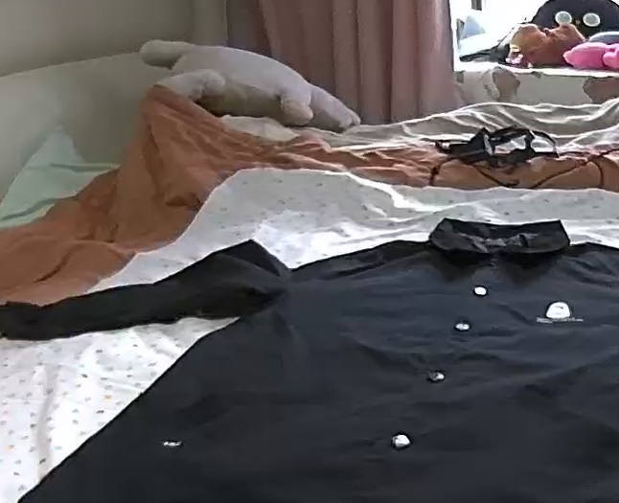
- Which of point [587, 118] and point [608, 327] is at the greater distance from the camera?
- point [587, 118]
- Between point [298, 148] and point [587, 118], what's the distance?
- 73 centimetres
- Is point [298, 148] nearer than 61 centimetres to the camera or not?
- no
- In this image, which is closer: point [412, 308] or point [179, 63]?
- point [412, 308]
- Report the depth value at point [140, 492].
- 38 centimetres
